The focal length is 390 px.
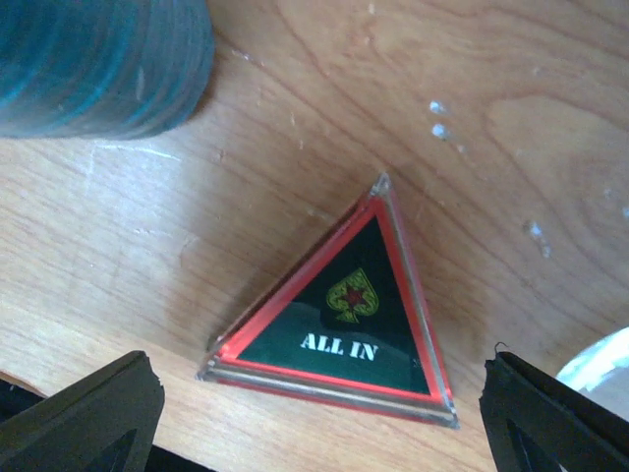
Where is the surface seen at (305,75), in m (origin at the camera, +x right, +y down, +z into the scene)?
(-0.002, -0.033, 0.078)

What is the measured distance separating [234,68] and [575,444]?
91 mm

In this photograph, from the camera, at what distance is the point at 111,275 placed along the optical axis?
99mm

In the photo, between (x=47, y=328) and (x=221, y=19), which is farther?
(x=47, y=328)

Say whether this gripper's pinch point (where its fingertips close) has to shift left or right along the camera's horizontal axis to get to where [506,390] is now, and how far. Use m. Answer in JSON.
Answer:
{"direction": "right", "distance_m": 0.039}

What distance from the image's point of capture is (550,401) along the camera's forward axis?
2.62 inches

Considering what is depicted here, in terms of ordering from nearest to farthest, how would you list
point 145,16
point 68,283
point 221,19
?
point 145,16 → point 221,19 → point 68,283

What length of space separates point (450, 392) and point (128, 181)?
9.6 cm

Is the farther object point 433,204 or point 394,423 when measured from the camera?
point 394,423

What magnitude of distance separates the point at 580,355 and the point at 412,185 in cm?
6.5

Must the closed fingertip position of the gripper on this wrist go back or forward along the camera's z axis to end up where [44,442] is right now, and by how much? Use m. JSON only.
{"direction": "back", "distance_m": 0.039}

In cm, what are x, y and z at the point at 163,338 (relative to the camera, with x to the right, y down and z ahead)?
(-4.2, 2.9, 10.6)

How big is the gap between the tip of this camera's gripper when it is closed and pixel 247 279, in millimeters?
29

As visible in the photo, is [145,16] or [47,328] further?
[47,328]

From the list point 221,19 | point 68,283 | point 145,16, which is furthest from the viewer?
point 68,283

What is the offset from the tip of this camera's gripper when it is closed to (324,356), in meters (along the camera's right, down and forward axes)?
(0.001, -0.003, 0.001)

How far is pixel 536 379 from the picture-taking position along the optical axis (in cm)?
7.4

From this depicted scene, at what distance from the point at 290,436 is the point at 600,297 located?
0.306ft

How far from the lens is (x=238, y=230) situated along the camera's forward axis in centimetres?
9.2

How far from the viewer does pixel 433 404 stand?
10.1 cm

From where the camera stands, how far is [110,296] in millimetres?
102

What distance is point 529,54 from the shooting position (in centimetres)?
7.5

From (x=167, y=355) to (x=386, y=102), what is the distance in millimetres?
88

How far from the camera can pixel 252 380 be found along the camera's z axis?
101mm

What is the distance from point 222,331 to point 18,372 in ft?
0.220

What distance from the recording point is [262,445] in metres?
0.120

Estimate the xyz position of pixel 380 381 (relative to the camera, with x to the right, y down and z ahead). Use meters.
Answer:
(0.017, 0.037, 0.098)
